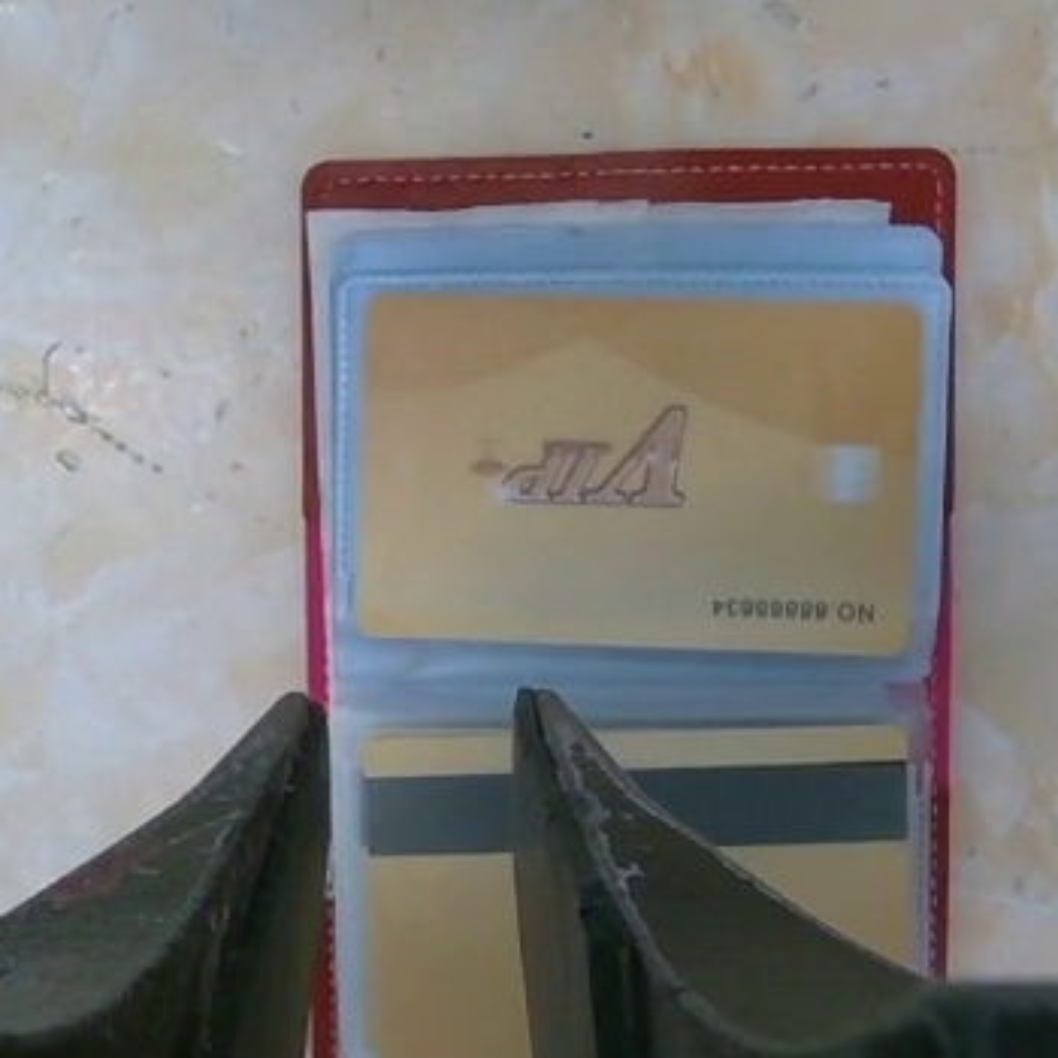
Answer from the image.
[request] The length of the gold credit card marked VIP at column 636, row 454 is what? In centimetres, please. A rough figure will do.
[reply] 9 centimetres
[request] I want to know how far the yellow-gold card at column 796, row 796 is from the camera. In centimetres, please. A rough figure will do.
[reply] 21 centimetres
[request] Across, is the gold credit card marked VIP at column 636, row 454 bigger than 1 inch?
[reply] Yes
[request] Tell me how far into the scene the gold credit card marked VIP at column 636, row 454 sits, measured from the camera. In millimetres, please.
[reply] 203 millimetres
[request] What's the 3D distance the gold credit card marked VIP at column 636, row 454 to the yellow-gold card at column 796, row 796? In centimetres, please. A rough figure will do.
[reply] 6 centimetres
